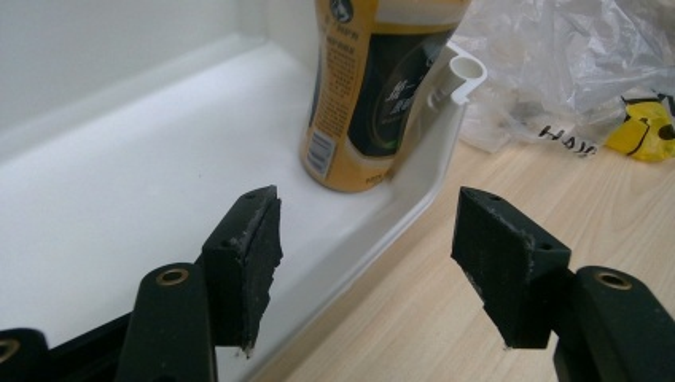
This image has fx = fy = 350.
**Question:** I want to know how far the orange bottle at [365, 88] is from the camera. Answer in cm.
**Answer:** Estimated at 14.3 cm.

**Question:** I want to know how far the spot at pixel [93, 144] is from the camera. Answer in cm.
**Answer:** Estimated at 20.5 cm.

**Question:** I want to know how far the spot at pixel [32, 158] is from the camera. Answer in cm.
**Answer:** Estimated at 19.5 cm.

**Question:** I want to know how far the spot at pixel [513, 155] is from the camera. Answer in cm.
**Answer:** Estimated at 24.8 cm.

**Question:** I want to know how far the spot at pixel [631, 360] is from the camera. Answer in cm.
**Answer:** Estimated at 4.8 cm.

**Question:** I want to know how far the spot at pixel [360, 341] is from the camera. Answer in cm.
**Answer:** Estimated at 16.8 cm.

